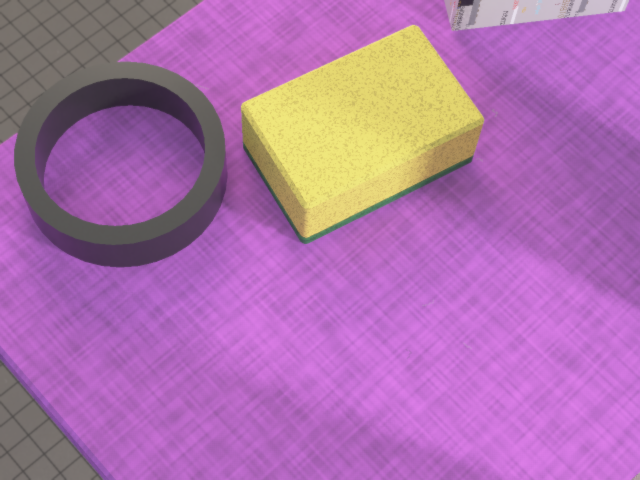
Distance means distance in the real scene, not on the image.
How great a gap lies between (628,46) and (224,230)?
0.737ft

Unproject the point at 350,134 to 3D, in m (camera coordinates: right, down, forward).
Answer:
(0.013, -0.046, 0.527)

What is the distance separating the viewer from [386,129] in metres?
0.53

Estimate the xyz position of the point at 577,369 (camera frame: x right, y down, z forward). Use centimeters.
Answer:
(11.3, 5.7, 52.4)

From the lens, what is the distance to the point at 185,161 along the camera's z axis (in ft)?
1.84

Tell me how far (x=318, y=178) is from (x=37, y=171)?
12.7 cm

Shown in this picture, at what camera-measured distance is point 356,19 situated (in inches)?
23.63

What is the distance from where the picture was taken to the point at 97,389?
0.51 m

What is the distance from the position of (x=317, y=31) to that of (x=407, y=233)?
0.389 ft

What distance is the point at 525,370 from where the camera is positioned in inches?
20.60

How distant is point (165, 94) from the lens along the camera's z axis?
0.56 meters

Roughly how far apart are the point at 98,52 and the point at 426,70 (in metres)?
1.11

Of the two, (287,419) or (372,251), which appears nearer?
(287,419)

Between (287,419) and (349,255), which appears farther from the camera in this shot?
(349,255)

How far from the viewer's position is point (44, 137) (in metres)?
0.55

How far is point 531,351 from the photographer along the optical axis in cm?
52.7

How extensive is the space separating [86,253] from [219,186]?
66mm

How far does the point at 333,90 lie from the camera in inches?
21.12

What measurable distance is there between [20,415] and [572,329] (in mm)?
967

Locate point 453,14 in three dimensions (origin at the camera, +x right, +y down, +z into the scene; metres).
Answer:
(0.066, -0.111, 0.590)
